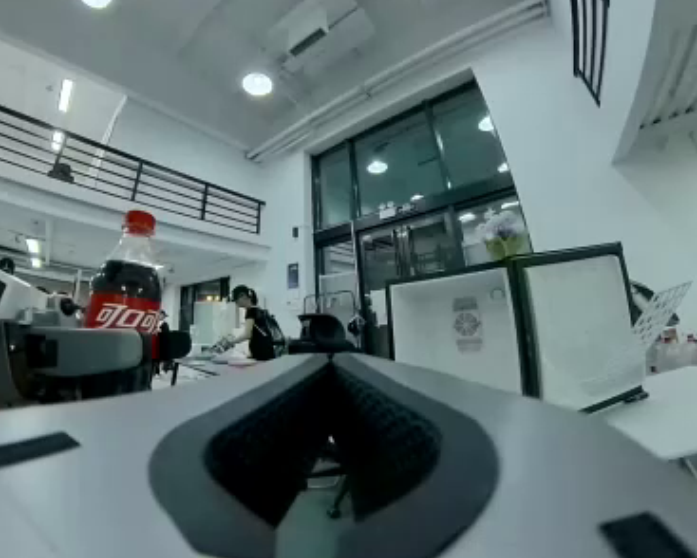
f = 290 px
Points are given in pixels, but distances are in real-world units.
A straight line from point [361, 80] to point [376, 156] would be 1.40 m long.
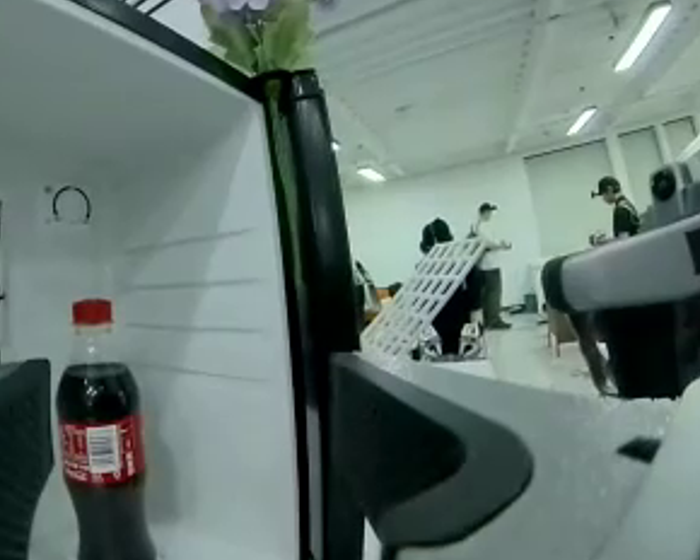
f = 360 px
A straight line from point [288, 97] to point [283, 240] would be 0.12 m long.
